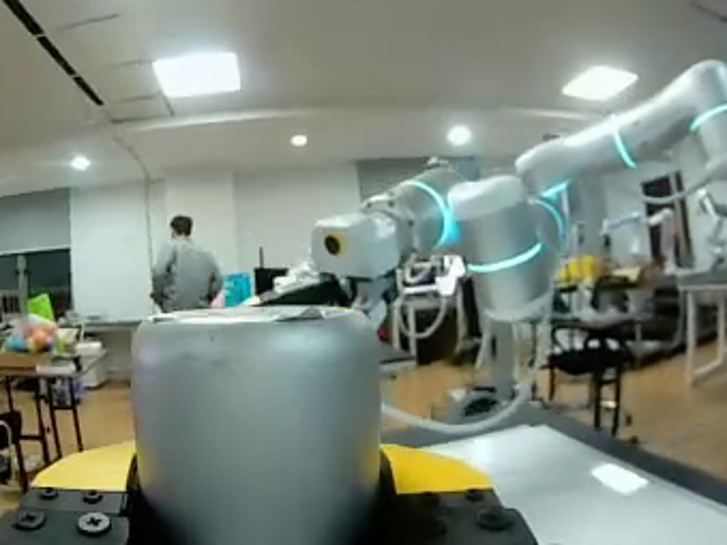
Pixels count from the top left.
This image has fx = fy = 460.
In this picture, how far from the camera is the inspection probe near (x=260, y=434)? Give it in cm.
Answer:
7.2
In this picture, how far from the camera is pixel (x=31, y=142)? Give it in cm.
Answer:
321.4
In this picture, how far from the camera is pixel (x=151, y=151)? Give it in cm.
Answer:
404.4
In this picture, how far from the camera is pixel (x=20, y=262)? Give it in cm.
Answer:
435.6
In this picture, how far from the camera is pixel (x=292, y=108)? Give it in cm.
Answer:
381.1
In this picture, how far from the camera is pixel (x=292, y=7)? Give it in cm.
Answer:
234.4
